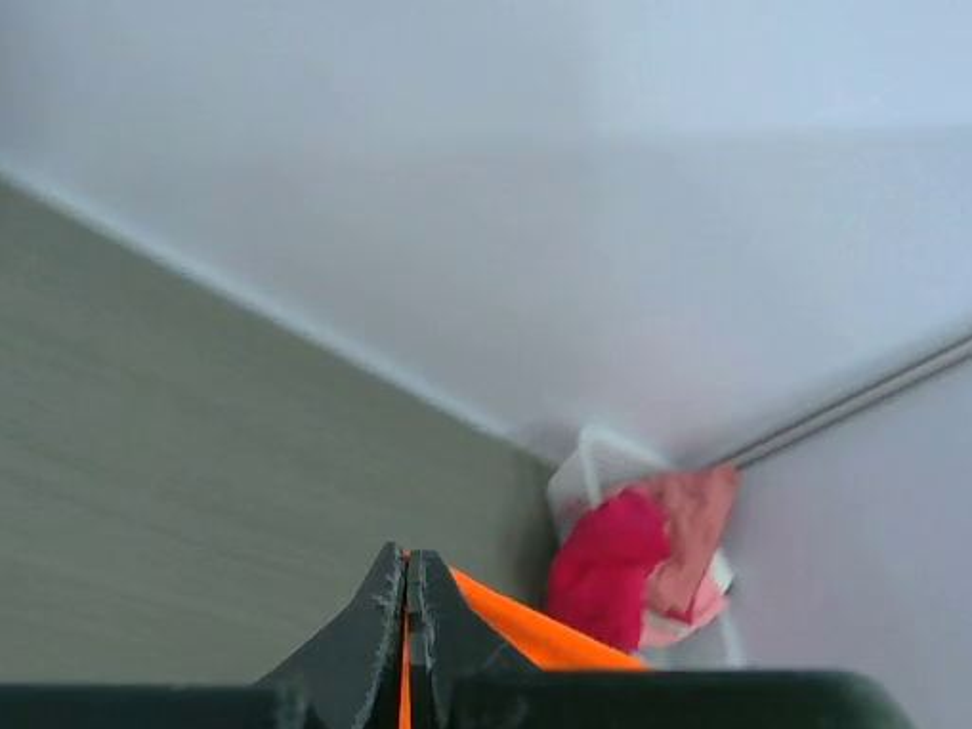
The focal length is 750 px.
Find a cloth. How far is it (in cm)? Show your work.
Position in the image: (613, 548)
Endpoints: (562, 548), (650, 577)
Apparent size = sqrt((650 - 562)**2 + (577 - 548)**2) = 93 px
Actual size ~ 11.1 cm
Distance from the camera = focal length * actual size / apparent size = 750 * 11.1 / 93 = 89.5 cm
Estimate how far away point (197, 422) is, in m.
0.746
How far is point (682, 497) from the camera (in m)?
1.068
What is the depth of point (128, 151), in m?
0.718
